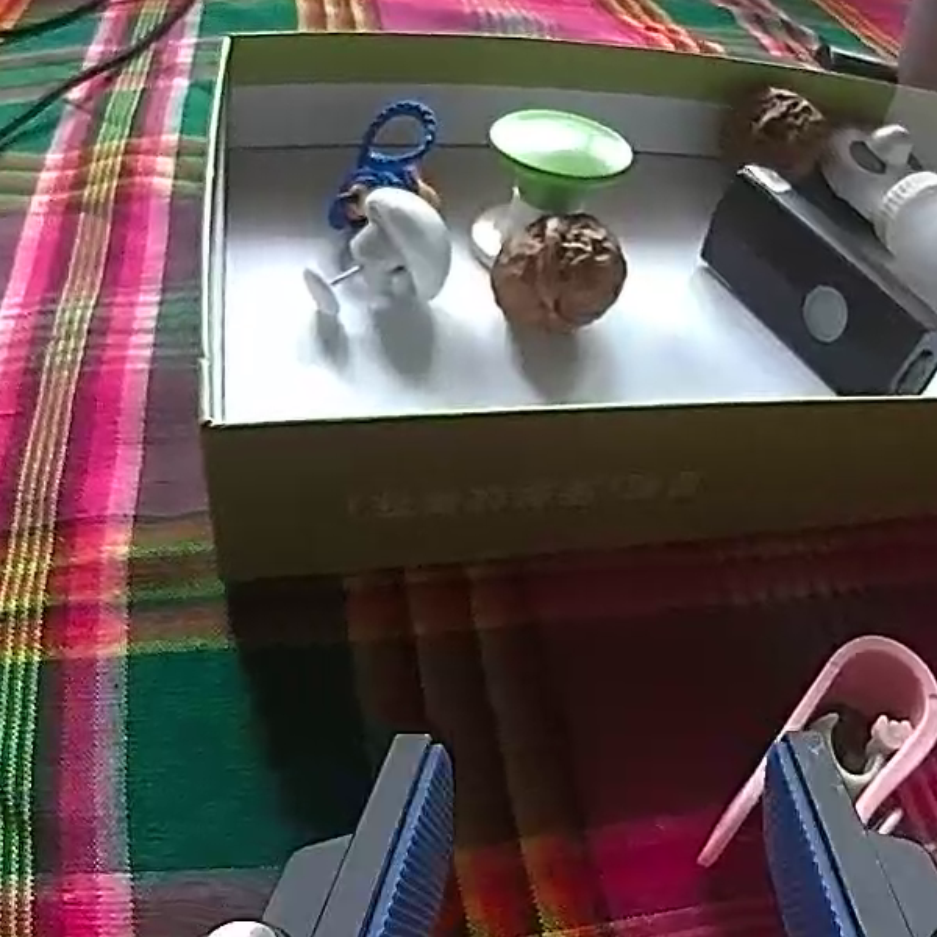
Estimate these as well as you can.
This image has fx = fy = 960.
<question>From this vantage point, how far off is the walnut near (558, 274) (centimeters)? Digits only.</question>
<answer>19.0</answer>
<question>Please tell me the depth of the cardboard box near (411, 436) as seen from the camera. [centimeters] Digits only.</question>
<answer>13.5</answer>
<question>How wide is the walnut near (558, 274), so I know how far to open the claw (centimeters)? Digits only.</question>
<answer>2.8</answer>
